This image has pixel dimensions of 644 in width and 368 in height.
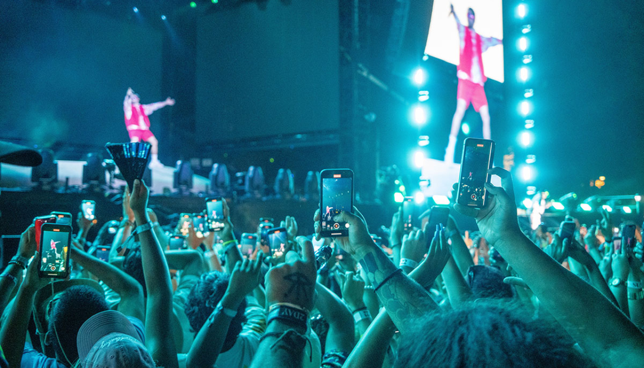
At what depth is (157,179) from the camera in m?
13.5

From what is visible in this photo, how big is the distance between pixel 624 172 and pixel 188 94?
15.5m

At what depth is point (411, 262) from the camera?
1.82 m

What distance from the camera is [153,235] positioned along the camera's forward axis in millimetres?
1781

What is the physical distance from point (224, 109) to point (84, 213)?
10.7m

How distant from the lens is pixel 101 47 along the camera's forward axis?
12.8 m

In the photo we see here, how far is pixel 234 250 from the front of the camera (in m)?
2.24

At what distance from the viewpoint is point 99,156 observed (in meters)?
8.95

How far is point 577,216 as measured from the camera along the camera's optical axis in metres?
9.25

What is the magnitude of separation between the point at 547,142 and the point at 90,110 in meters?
15.1

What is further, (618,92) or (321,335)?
(618,92)

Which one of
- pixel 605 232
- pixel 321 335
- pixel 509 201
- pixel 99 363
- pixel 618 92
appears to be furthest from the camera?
pixel 618 92

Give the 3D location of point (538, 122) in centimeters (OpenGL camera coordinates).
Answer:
(711, 201, -1294)

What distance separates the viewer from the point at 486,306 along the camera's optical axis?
834mm

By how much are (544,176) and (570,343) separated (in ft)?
47.0

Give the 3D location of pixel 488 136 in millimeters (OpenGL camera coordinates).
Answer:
(4765, 1363, -11289)

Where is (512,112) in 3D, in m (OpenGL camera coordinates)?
(5.93, 2.22, -12.27)

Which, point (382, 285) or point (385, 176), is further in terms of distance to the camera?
point (385, 176)

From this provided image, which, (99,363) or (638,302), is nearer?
(99,363)

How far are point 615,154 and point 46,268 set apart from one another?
50.2ft

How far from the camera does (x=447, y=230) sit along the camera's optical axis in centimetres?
250

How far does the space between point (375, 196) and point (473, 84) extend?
4.15 metres

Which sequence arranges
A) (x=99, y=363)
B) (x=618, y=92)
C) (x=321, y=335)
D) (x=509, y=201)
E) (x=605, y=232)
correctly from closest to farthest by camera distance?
(x=99, y=363) → (x=509, y=201) → (x=321, y=335) → (x=605, y=232) → (x=618, y=92)
